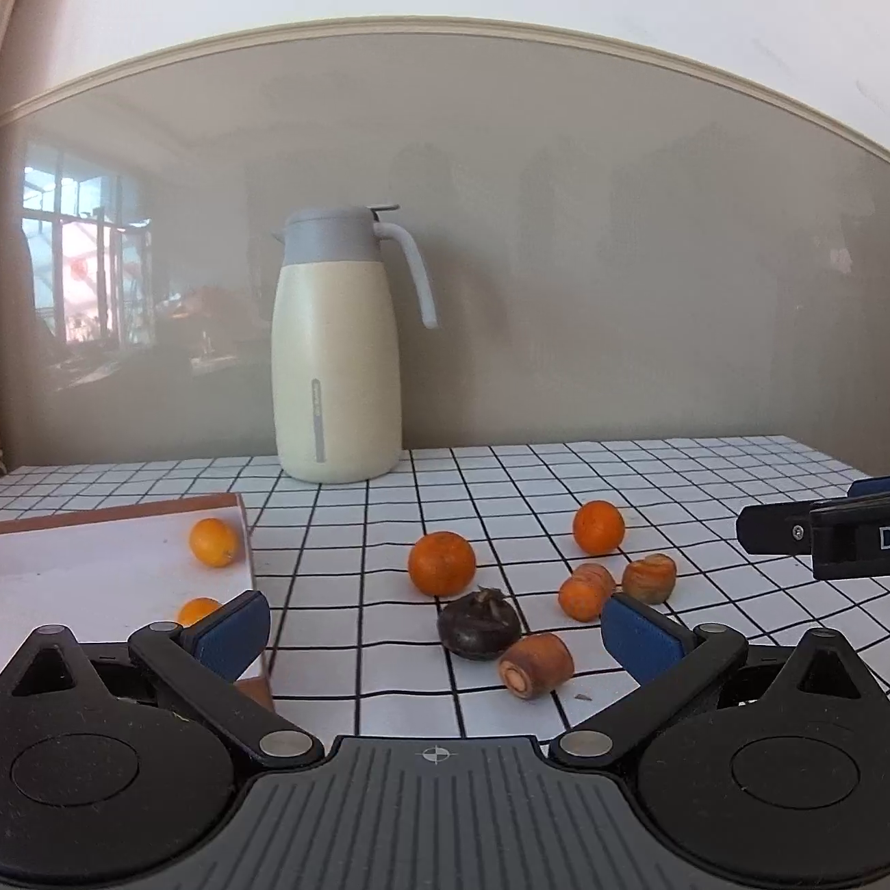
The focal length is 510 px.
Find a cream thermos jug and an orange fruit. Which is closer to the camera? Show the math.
Cream thermos jug: pixel (335, 338), depth: about 46.1 cm
Orange fruit: pixel (442, 557), depth: about 30.5 cm
Compare the depths: 30.5 < 46.1
Closer to the camera: orange fruit
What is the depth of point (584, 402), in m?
0.65
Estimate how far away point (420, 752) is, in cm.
6.0
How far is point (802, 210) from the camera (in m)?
0.58
